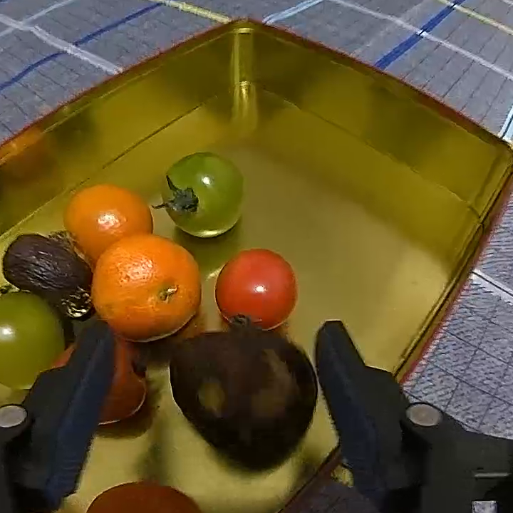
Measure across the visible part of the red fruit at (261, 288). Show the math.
Real size ≈ 3.0 cm
Edge pixels: (218, 277), (296, 297)
Size in the image = √((296 - 218)² + (297 - 277)²) = 81 px
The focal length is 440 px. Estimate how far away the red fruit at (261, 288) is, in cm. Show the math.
Distance from the camera = focal length · real size / size in the image = 440 · 3.0 / 81 = 16.3 cm
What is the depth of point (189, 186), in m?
0.18
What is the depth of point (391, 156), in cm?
22.6
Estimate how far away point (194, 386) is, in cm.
13.0
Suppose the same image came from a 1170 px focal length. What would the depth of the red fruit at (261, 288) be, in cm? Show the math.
Distance from the camera = focal length · real size / size in the image = 1170 · 3.0 / 81 = 43.3 cm
